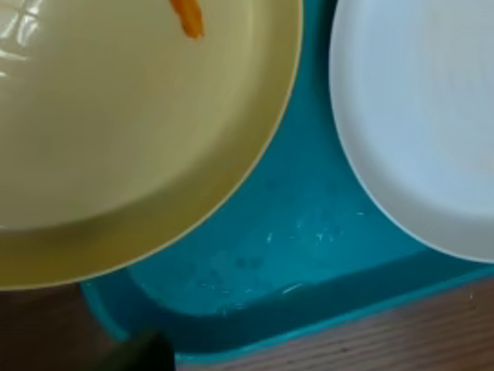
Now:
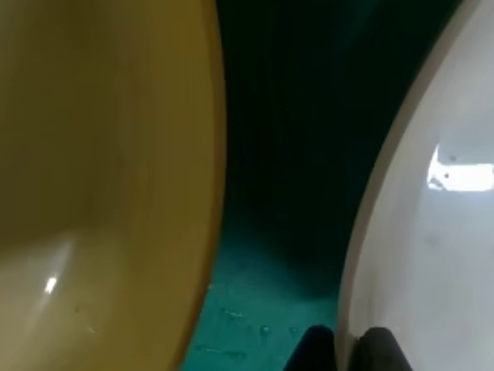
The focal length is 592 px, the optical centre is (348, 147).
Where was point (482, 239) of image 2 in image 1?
[394, 56]
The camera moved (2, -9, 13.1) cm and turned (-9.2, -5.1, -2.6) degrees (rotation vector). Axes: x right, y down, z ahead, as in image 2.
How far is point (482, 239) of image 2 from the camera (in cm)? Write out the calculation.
In image 1: (394, 56)
Lens distortion: small
Corrected for the turn = (394, 56) rotated by (9.2, 5.1, 2.6) degrees = (457, -43)
Shift in y = -43 - 239 = -282 px
Pixels from centre = -43 - 147 = -190 px
Depth = (focal length × move down - pixels from centre × move ahead) / shift = (592 × (-9) - (-190) × 13.1) / (-282) = (-5328 - (-2489)) / (-282) = -2839 / (-282) = 10.1 cm
